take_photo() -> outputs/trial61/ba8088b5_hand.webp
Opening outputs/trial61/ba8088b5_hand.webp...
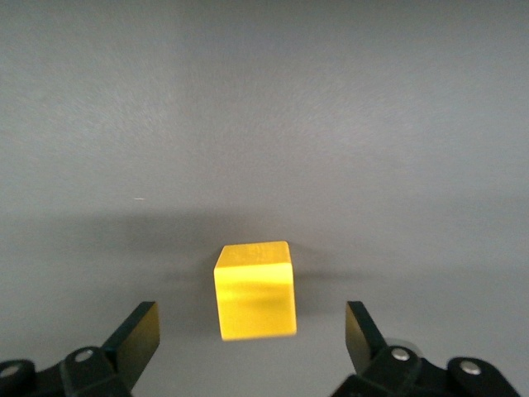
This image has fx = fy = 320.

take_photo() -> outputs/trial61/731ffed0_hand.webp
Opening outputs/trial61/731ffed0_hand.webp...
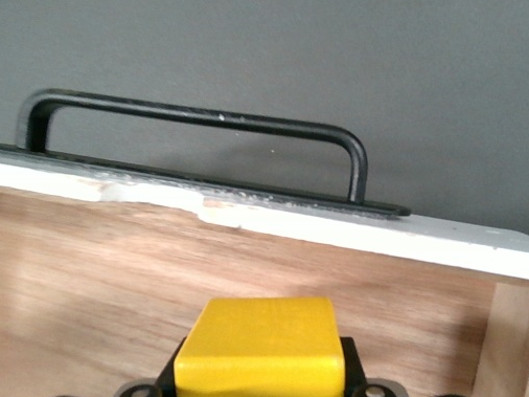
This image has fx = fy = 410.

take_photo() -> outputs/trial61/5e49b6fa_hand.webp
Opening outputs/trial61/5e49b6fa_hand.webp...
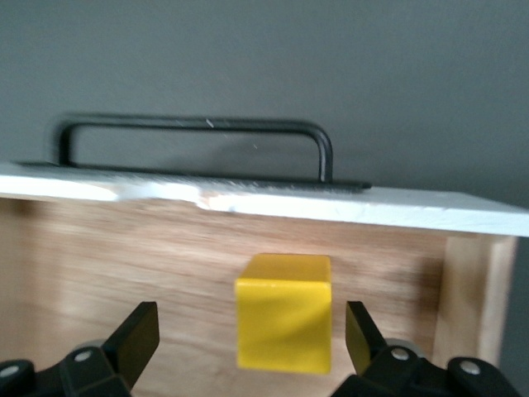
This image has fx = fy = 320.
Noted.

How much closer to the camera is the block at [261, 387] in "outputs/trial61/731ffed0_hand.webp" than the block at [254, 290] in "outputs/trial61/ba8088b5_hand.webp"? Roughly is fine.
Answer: 8 centimetres.
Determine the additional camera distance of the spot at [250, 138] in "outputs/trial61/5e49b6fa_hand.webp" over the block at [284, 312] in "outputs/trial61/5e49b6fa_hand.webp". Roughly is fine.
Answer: Approximately 15 centimetres.
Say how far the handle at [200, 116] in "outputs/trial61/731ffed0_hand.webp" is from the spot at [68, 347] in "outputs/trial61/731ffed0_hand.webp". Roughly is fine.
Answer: Approximately 16 centimetres.
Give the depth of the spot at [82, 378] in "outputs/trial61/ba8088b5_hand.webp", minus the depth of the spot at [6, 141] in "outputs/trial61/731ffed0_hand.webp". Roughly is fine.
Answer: -27 centimetres.
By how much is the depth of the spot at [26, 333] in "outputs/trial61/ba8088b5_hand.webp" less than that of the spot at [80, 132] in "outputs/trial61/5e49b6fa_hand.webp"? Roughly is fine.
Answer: 9 centimetres.
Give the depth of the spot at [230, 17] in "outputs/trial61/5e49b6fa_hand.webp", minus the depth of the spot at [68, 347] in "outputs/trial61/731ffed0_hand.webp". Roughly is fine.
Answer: 5 centimetres.
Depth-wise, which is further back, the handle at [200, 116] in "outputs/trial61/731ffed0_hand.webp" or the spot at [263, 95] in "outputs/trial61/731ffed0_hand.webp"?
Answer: The spot at [263, 95] in "outputs/trial61/731ffed0_hand.webp".
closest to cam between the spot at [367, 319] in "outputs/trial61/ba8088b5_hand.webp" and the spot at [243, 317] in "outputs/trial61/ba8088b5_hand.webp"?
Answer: The spot at [367, 319] in "outputs/trial61/ba8088b5_hand.webp".
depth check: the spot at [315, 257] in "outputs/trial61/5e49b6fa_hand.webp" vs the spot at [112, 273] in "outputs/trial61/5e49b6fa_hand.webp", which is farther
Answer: The spot at [112, 273] in "outputs/trial61/5e49b6fa_hand.webp".
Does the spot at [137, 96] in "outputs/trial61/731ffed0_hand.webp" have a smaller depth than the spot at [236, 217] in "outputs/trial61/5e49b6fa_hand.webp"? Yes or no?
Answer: No.
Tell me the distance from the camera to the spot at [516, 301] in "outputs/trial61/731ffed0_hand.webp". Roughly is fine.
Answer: Approximately 17 centimetres.
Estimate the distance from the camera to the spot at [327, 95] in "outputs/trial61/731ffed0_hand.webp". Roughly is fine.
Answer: Approximately 31 centimetres.
